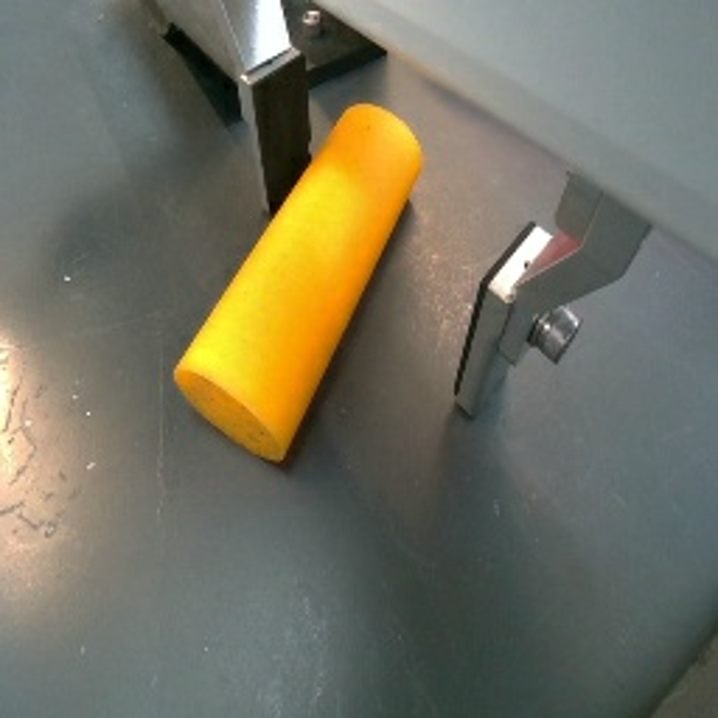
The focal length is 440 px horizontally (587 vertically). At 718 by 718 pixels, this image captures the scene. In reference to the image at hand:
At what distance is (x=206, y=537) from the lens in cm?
11.3

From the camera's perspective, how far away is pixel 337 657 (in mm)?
100

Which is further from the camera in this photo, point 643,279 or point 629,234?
point 643,279

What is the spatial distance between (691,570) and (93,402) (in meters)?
0.17

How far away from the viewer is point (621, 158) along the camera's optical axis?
53 millimetres

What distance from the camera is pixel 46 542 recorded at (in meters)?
0.11

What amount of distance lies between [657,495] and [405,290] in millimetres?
85

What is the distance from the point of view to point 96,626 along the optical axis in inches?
4.07

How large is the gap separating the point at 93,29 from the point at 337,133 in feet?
0.56

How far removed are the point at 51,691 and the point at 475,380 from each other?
11.4cm

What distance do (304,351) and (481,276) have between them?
7.1 cm

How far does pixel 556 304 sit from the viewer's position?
8.8 centimetres

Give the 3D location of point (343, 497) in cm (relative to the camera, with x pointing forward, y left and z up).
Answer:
(11.7, 0.2, -2.8)

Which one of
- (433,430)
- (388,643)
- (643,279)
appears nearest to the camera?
(388,643)

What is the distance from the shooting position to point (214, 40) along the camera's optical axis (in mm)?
174

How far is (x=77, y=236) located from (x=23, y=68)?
10.8cm

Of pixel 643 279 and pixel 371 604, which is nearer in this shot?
pixel 371 604

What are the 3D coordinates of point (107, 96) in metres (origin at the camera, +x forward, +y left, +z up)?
(0.204, 0.114, 0.092)

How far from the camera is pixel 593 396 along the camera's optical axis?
131 millimetres

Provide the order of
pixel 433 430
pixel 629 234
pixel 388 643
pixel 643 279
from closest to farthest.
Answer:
pixel 629 234, pixel 388 643, pixel 433 430, pixel 643 279

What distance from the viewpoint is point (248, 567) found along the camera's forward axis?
109mm

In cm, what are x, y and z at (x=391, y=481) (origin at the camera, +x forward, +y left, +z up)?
(12.0, -1.1, -2.5)
